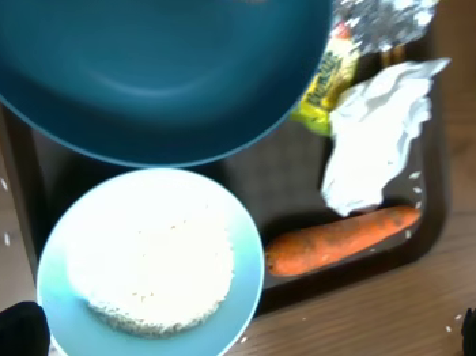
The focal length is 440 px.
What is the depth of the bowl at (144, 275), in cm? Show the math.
Actual size: about 12.1 cm
Edges: (37, 275), (263, 275)
Size in the image = 263 - 37 = 226 px
Distance from the camera = focal length * actual size / size in the image = 440 * 12.1 / 226 = 23.6 cm
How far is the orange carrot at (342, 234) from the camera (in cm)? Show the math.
Actual size: about 2.4 cm
Edges: (339, 221), (348, 255)
Size in the image = sqrt((348 - 339)^2 + (255 - 221)^2) = 35 px
Distance from the camera = focal length * actual size / size in the image = 440 * 2.4 / 35 = 30.2 cm
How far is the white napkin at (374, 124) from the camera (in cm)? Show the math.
Actual size: about 11.7 cm
Edges: (332, 209), (407, 62)
Size in the image = sqrt((407 - 332)^2 + (209 - 62)^2) = 165 px
Distance from the camera = focal length * actual size / size in the image = 440 * 11.7 / 165 = 31.2 cm
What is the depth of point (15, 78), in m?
0.22
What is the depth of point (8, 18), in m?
0.23
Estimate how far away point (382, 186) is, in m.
0.34
